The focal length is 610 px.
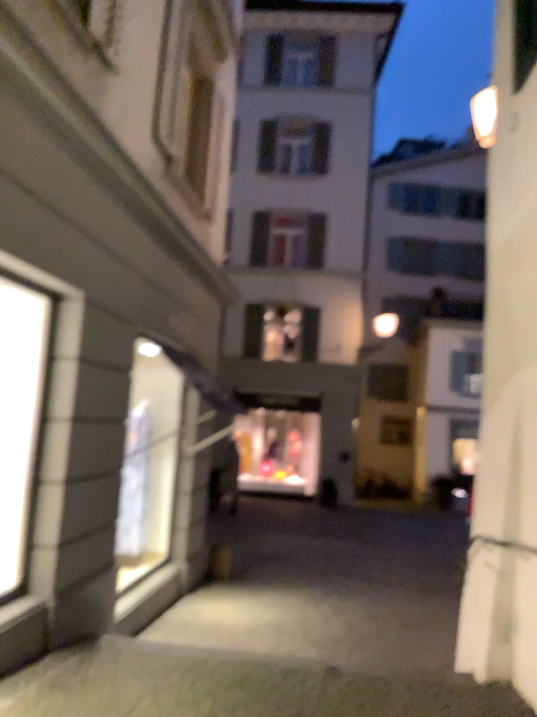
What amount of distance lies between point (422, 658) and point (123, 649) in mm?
1956

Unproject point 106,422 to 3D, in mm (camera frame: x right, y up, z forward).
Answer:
(-1162, -520, 4375)

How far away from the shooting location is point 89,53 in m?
3.92

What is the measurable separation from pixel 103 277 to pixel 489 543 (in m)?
3.24

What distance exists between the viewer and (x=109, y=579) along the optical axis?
4.37 metres

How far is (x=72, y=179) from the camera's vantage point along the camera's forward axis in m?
3.66

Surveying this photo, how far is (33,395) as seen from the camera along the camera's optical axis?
13.3ft

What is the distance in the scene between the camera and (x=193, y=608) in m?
4.80

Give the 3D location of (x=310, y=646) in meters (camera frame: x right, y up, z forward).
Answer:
(0.29, -1.98, 4.05)

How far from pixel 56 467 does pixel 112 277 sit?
139cm

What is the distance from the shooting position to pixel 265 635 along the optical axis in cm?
419

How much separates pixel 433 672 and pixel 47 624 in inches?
96.1

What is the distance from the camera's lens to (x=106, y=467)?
4.38m

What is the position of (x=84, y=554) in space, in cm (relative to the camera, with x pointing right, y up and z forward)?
(-126, -140, 416)

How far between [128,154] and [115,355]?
5.02ft

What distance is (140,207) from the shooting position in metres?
4.75

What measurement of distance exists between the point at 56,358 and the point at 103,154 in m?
1.37

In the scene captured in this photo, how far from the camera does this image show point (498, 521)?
164 inches
